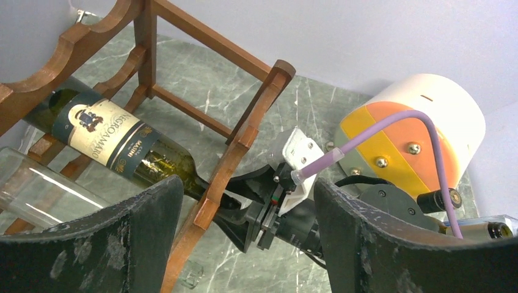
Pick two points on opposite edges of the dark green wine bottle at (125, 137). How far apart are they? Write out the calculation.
Physical span ≈ 6.7 cm
Edges: (107, 167), (137, 118)
Span in the image = sqrt((137 - 107)^2 + (167 - 118)^2) = 57 px
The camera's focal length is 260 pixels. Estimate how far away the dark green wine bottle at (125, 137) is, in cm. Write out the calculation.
Depth = focal length * physical span / span in the image = 260 * 6.7 / 57 = 30.6 cm
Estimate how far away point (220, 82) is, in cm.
62.1
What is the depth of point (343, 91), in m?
0.754
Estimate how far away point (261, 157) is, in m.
0.586
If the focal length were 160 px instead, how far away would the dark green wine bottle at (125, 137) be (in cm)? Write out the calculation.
Depth = focal length * physical span / span in the image = 160 * 6.7 / 57 = 18.8 cm
